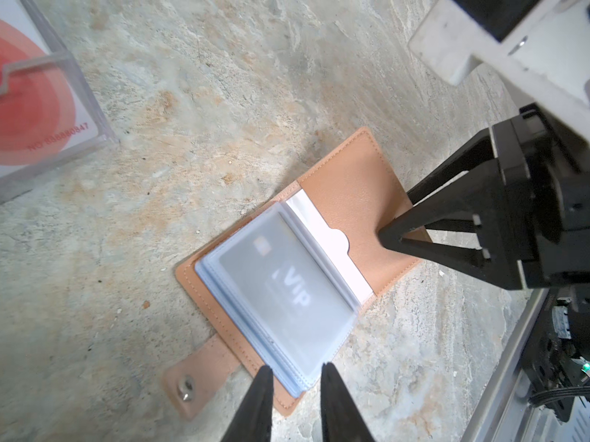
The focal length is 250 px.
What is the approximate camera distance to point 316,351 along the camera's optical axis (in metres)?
0.155

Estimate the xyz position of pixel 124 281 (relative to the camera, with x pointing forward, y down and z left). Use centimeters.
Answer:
(12.5, 2.9, 8.6)

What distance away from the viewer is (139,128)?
15.0 centimetres

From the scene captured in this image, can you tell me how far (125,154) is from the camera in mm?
142

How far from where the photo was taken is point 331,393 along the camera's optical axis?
2.91 inches

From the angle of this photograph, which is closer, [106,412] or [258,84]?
[106,412]

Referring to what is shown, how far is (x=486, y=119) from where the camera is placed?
0.368 metres

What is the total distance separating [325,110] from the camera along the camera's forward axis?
22.1 centimetres

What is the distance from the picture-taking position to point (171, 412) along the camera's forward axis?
11.8cm

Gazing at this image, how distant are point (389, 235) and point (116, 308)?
163 millimetres

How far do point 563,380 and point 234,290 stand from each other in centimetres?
35.2

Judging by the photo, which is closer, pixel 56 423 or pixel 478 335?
pixel 56 423

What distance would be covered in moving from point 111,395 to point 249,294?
0.246 feet

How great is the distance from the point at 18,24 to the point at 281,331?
0.588ft

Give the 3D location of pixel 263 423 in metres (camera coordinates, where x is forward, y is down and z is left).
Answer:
(0.066, 0.053, 0.009)

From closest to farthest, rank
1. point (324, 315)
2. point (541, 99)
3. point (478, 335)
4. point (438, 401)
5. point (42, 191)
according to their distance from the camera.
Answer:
1. point (541, 99)
2. point (42, 191)
3. point (324, 315)
4. point (438, 401)
5. point (478, 335)

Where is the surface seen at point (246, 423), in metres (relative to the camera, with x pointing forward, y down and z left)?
(0.064, 0.050, 0.013)

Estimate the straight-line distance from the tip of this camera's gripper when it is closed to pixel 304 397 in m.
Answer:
0.069

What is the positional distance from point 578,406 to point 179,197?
0.452 metres

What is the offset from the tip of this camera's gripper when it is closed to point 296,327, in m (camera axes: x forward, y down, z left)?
(0.060, 0.008, 0.001)

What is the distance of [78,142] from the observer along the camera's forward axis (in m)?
0.131

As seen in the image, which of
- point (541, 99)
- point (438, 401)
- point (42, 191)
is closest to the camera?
point (541, 99)

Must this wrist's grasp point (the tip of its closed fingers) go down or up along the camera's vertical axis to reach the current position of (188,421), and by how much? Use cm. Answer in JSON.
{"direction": "down", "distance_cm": 3.9}

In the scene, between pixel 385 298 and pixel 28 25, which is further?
pixel 385 298

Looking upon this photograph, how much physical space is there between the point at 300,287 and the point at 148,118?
0.443 ft

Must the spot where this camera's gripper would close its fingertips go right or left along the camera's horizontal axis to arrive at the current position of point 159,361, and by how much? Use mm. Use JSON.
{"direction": "left", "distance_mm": 69}

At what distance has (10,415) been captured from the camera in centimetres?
9.7
